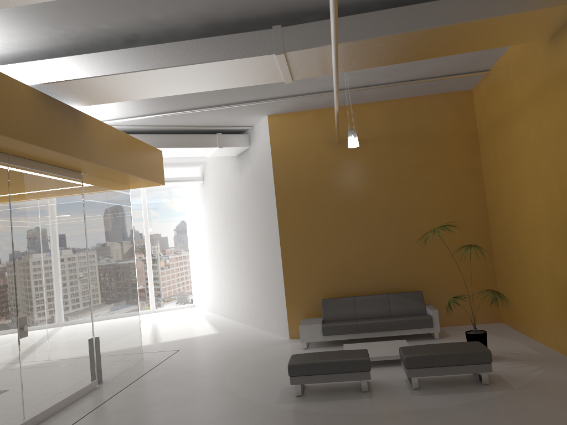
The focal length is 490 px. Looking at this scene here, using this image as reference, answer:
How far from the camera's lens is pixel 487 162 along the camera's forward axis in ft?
29.8

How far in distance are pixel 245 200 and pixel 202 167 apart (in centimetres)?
380

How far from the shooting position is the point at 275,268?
1010cm

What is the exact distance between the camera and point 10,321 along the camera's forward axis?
5.68 meters

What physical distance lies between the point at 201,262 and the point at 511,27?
1207cm

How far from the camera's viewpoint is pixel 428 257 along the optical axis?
31.0ft

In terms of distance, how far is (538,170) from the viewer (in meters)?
6.87

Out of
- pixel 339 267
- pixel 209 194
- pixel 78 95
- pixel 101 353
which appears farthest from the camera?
pixel 209 194

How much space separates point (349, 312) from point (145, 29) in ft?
19.6

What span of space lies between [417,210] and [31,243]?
6689mm

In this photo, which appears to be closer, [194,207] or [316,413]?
[316,413]

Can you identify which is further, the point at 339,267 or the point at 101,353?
the point at 339,267

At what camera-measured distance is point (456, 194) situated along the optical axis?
946 cm

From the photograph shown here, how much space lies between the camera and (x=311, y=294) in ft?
31.8

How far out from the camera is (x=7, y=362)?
5.55 metres

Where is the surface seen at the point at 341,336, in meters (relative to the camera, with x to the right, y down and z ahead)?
(1.02, 2.15, 8.55)

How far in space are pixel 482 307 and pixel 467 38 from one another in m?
5.46

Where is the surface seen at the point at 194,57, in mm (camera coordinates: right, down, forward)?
(-1017, -1777, 5619)

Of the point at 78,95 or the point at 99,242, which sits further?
the point at 99,242

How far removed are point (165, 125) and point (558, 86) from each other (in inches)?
276

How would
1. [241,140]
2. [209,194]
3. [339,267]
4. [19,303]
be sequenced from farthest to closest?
[209,194] > [241,140] > [339,267] > [19,303]

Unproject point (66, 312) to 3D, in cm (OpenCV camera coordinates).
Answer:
(-302, 139, 681)

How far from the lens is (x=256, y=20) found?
5.72 m
